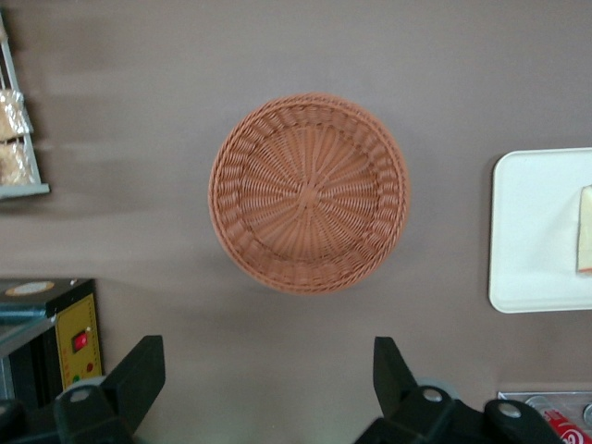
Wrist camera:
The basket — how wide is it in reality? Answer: 290 mm.
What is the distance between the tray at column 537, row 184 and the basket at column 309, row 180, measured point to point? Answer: 366 mm.
